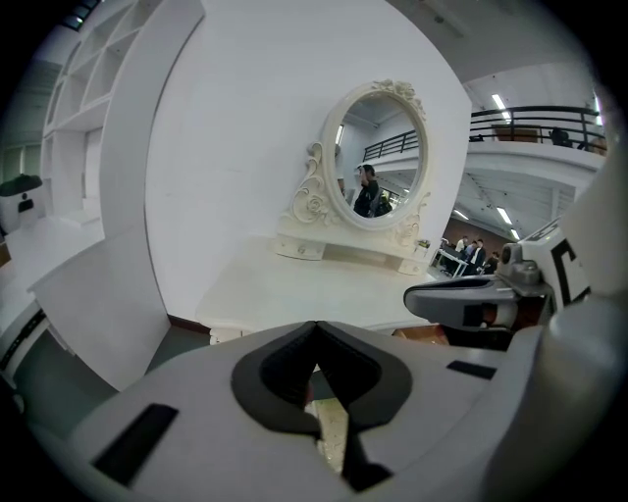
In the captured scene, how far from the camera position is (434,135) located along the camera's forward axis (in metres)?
0.505

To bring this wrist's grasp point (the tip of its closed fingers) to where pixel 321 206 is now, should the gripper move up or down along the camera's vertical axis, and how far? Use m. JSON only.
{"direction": "up", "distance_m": 0.234}

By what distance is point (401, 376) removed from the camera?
40 mm

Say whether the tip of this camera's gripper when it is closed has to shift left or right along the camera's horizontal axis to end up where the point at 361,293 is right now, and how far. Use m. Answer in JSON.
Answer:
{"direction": "right", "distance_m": 0.136}

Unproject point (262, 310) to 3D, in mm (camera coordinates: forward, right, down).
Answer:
(283, -106, 121)

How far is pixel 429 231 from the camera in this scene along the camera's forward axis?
735 millimetres

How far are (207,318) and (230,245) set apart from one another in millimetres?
458

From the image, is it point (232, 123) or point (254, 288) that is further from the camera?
point (232, 123)

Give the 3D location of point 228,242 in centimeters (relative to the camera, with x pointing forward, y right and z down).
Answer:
(61.1, -38.6, -3.9)

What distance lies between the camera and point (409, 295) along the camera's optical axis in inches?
5.27

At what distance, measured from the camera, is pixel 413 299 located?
0.418 feet

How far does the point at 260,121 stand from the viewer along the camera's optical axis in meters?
0.442

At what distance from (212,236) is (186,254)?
0.185 meters

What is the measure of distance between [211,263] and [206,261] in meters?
0.027

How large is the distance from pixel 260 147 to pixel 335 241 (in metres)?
0.465

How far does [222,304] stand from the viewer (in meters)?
0.262

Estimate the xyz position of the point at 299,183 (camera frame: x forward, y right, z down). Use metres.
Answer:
(0.563, -0.058, -0.272)

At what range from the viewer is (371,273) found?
0.585 meters

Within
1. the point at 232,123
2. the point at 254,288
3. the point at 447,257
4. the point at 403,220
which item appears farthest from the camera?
the point at 447,257

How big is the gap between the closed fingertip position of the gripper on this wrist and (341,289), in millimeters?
331

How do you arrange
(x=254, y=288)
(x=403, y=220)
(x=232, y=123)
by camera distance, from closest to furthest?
(x=254, y=288) < (x=232, y=123) < (x=403, y=220)

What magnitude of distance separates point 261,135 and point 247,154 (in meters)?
0.090

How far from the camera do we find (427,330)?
495 millimetres

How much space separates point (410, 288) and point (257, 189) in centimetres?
59.9

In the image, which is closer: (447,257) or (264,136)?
(264,136)

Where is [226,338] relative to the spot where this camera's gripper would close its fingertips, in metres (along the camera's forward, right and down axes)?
(0.162, -0.202, 0.140)

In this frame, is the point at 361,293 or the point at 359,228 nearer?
the point at 361,293
